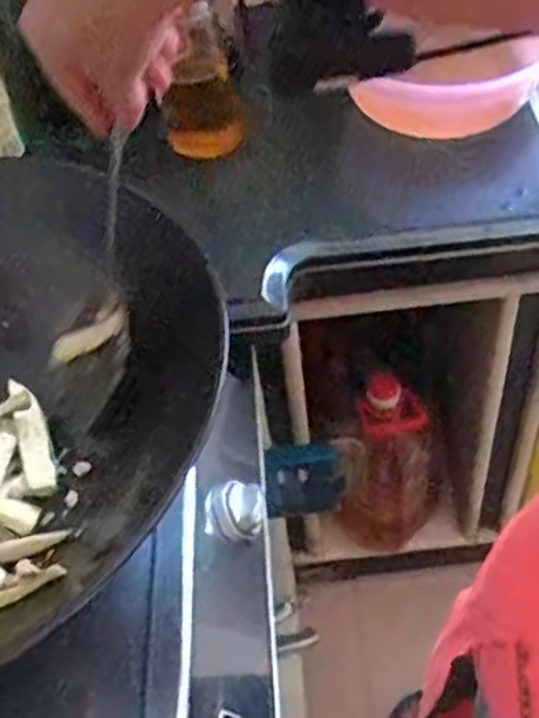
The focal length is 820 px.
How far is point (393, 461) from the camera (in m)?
1.195
